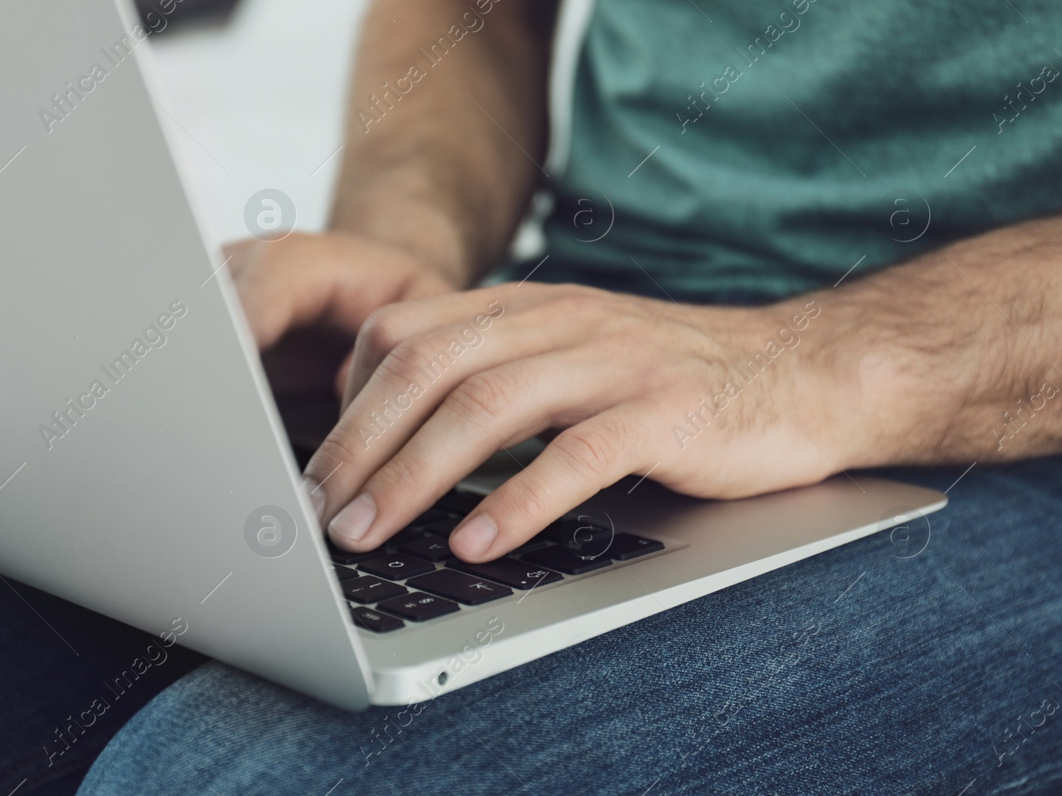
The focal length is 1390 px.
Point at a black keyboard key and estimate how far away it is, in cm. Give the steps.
Pixel: (460, 587)
Edges: (409, 580), (511, 595)
Span in the image = √((511 − 409)² + (595 − 580)²) = 103 px
Real span ≈ 2.8 cm
Distance from the camera = focal length × real span ÷ span in the image = 1390 × 2.8 ÷ 103 = 37.8 cm
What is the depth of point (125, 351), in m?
0.30
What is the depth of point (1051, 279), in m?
0.50
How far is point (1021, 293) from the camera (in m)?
0.50
